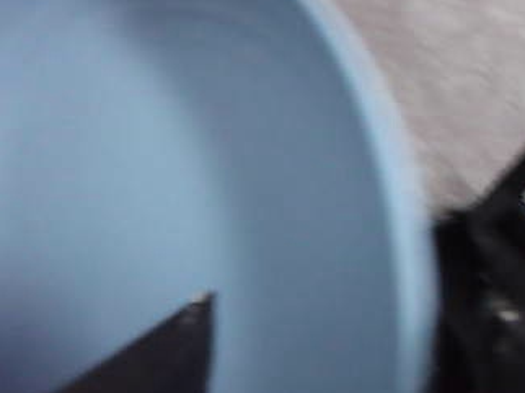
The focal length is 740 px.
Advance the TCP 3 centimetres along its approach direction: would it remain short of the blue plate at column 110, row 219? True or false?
True.
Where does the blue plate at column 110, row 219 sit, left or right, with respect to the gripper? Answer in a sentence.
Aligning the TCP with the blue plate at column 110, row 219 requires a shift to the left.
